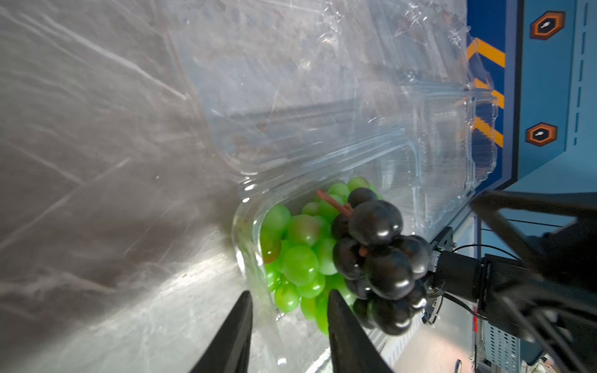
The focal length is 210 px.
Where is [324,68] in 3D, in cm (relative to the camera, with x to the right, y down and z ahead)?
(2.9, -9.6, 18.6)

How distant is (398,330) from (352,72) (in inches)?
8.02

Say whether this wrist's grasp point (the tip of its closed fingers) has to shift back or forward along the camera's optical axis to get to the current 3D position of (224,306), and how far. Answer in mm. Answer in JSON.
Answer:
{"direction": "forward", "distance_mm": 45}

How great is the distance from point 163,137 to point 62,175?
0.043m

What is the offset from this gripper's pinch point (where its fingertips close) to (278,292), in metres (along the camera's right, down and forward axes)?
(-0.008, 0.012, 0.034)

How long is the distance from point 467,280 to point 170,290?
39.1 cm

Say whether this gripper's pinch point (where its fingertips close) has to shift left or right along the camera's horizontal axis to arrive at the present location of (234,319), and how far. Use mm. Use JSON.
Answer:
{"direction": "left", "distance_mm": 20}

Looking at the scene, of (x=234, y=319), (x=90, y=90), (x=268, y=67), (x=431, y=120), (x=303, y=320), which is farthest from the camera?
(x=431, y=120)

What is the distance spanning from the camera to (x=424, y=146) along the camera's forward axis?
0.326m

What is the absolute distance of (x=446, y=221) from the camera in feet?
1.367

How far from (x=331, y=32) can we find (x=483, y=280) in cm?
36.8

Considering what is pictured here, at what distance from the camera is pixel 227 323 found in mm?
72

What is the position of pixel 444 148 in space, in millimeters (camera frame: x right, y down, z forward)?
(277, -60, 378)

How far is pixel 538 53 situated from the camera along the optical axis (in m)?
0.412

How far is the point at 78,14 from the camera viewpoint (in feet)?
0.303

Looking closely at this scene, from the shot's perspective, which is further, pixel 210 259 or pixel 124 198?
pixel 210 259

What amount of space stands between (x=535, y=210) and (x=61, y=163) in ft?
0.823

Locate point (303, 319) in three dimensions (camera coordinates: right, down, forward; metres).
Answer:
(0.011, 0.114, 0.186)

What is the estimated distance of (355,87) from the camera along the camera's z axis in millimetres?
214

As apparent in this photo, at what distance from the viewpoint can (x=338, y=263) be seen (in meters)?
0.110

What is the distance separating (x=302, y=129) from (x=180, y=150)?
9.4cm

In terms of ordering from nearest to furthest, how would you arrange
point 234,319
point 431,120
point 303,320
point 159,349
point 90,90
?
point 234,319 → point 90,90 → point 159,349 → point 303,320 → point 431,120

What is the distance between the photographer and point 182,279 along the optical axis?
0.407 ft

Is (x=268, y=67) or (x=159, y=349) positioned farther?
(x=268, y=67)

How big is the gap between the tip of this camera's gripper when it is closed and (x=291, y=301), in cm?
3.8

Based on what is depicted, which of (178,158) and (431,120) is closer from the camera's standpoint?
(178,158)

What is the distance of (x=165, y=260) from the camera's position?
11.8 centimetres
